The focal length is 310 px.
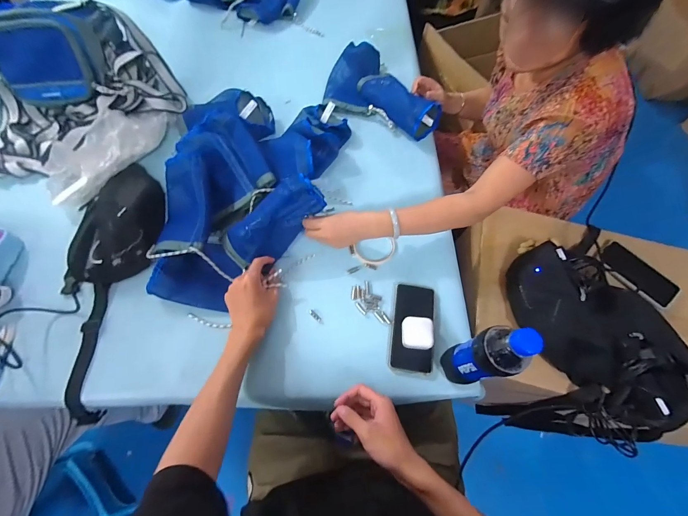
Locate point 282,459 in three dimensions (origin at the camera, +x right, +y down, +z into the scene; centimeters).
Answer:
(-11.4, 37.4, 57.6)

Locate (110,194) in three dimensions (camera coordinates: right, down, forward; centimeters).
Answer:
(-47.8, -13.0, 63.7)

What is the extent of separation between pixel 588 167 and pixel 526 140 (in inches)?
10.22

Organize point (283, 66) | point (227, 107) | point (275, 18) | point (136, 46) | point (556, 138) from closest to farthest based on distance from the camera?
point (556, 138) → point (227, 107) → point (136, 46) → point (283, 66) → point (275, 18)

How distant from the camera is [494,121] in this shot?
0.775 metres

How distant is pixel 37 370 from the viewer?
1.729 ft

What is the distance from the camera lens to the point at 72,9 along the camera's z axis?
674 mm

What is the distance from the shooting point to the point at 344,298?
1.995 ft

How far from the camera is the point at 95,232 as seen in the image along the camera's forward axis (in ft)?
1.987

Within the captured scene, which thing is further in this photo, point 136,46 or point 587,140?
point 136,46

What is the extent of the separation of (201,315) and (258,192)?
0.871 ft

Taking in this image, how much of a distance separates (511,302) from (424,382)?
0.867 feet

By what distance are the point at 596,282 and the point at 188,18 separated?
4.398ft

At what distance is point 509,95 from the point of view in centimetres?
75.0

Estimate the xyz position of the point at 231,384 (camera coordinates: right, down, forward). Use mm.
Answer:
(-166, 187, 459)

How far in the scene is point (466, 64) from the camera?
1059 mm

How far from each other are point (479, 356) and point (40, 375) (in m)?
0.707

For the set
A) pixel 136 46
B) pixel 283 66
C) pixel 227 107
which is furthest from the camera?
pixel 283 66

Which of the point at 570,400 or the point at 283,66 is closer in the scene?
the point at 570,400

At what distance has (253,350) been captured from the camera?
52.0 cm

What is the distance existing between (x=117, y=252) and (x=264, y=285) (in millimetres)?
275

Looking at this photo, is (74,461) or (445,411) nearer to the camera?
(445,411)

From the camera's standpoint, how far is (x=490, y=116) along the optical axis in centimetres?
80.5
